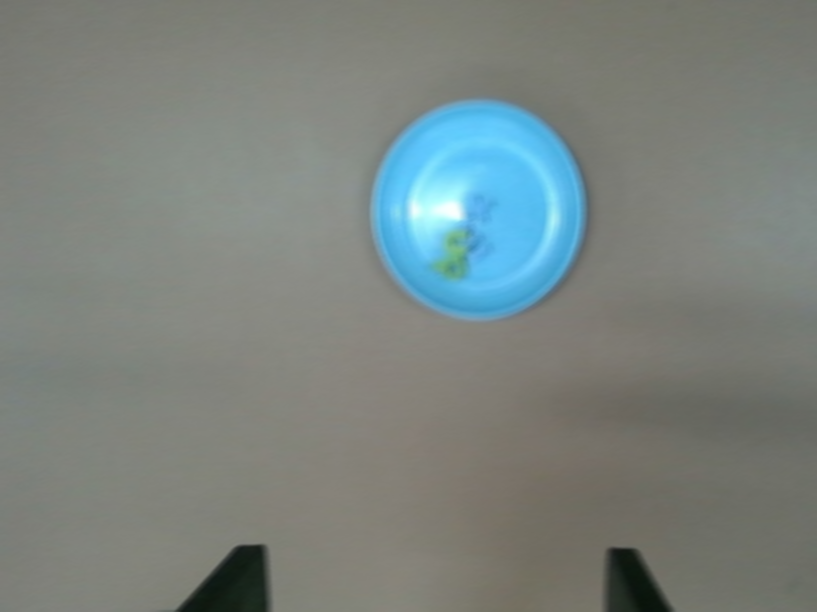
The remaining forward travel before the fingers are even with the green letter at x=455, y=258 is 42 cm.
